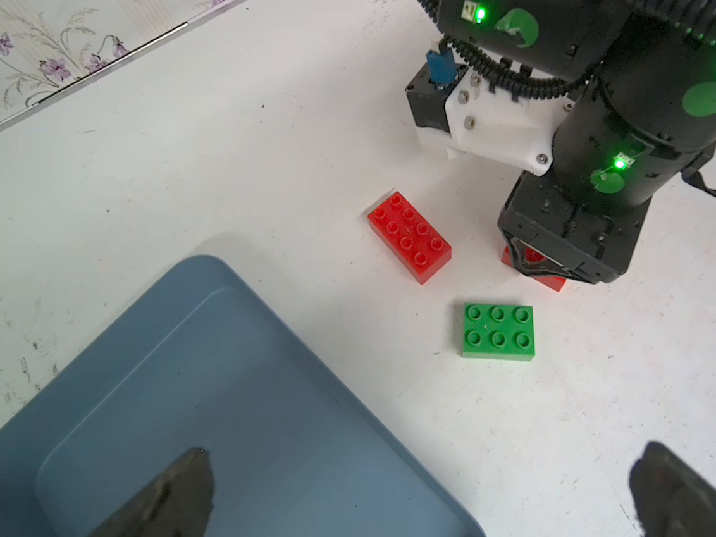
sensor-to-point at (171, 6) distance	49.9 centimeters
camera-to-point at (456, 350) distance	30.3 centimeters
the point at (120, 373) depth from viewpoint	33.8 centimeters
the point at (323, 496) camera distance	28.9 centimeters
